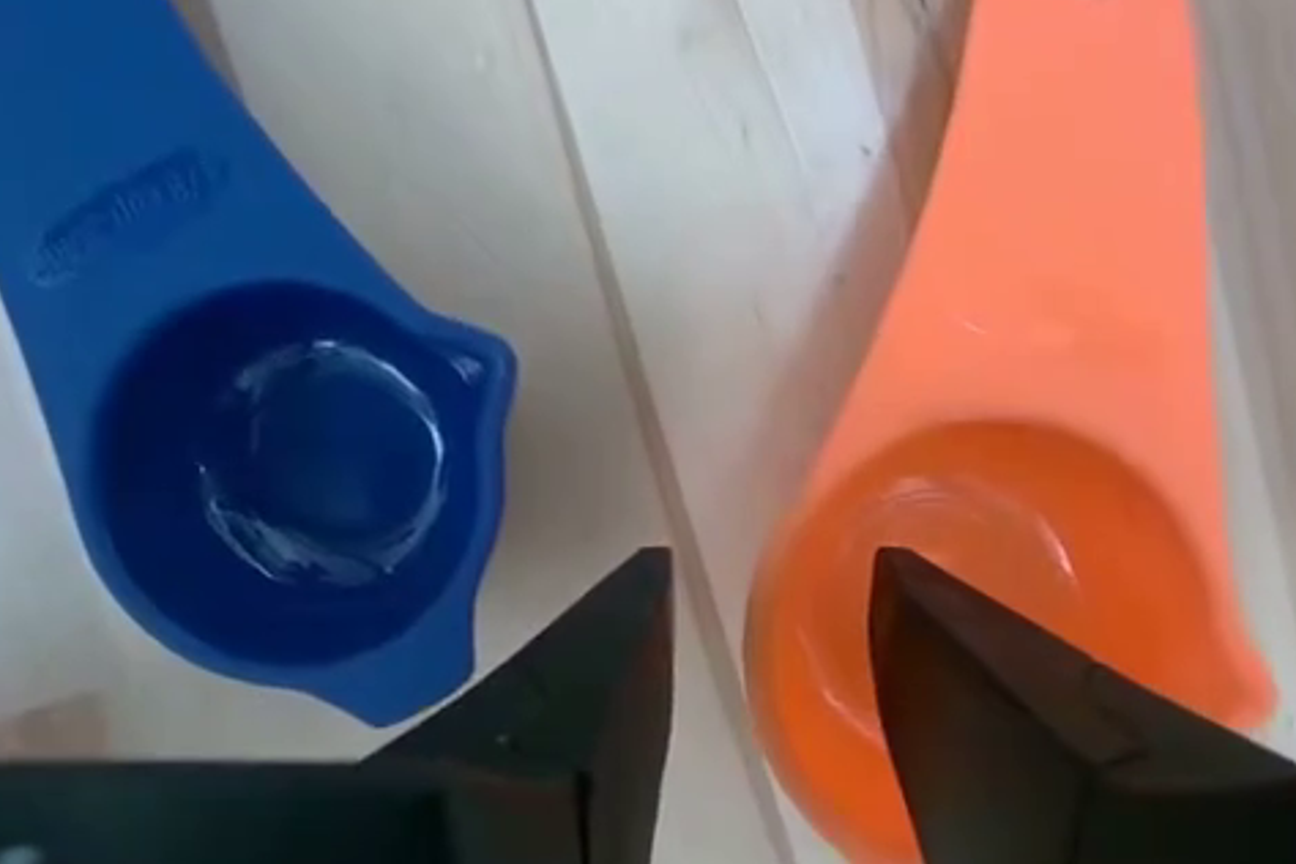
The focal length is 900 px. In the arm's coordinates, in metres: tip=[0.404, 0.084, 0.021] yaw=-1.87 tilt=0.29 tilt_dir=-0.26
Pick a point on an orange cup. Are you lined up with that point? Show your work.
Orange cup: pixel (1037, 488)
Spot straight below the gripper: (777, 578)
Error right in the image ≈ 0.035 m
Error up in the image ≈ 0.011 m
Image right, in the arm's axes = (cos(yaw), sin(yaw)) = (cos(-1.87), sin(-1.87)) = (-0.295, -0.956)
Image up, in the arm's axes = (-sin(yaw), cos(yaw)) = (0.956, -0.295)
Move = error right * image right + error up * image up = 0.035 * (-0.295, -0.956) + 0.011 * (0.956, -0.295) = (0.000, -0.037) m
Goal = tip + move = (0.404, 0.084) + (0.000, -0.037) = (0.404, 0.047) m
Distance to move = sqrt(0.000^2 + (-0.037)^2) = 0.037 m
Lined up (within 0.02 m)? 0.037 >= 0.02, so no
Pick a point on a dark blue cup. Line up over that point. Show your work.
Dark blue cup: pixel (285, 474)
Spot straight below the gripper: (777, 578)
Error right in the image ≈ -0.067 m
Error up in the image ≈ 0.013 m
Image right, in the arm's axes = (cos(yaw), sin(yaw)) = (cos(-1.87), sin(-1.87)) = (-0.295, -0.956)
Image up, in the arm's axes = (-sin(yaw), cos(yaw)) = (0.956, -0.295)
Move = error right * image right + error up * image up = -0.067 * (-0.295, -0.956) + 0.013 * (0.956, -0.295) = (0.032, 0.060) m
Goal = tip + move = (0.404, 0.084) + (0.032, 0.060) = (0.436, 0.144) m
Distance to move = sqrt(0.032^2 + 0.060^2) = 0.068 m
Lined up before moving (within 0.02 m)? 0.068 >= 0.02, so no
